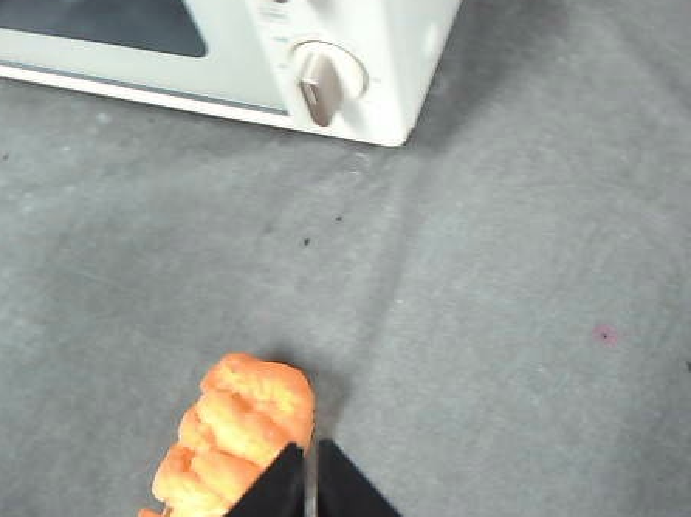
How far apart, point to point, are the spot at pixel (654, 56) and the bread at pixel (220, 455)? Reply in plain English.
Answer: It's about 31 centimetres.
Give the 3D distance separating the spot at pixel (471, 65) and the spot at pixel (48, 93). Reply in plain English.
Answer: They're about 28 centimetres apart.
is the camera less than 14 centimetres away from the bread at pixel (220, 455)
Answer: nope
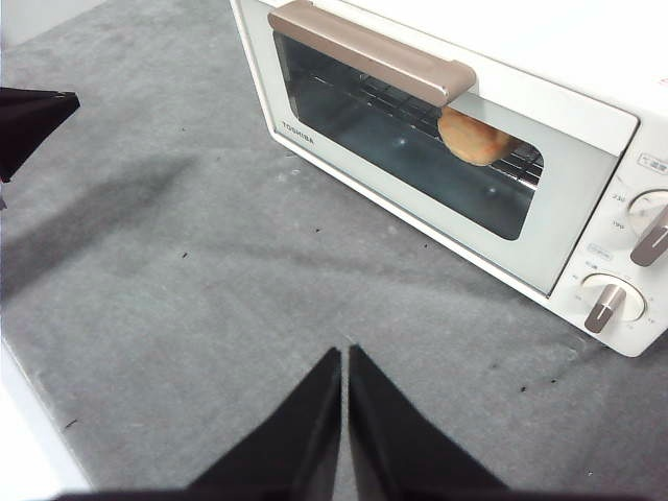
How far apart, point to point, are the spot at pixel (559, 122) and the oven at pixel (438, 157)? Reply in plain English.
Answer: It's about 22 centimetres.
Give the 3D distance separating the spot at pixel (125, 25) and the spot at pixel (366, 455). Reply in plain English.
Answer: They're about 76 centimetres apart.
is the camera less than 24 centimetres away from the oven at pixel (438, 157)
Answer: nope
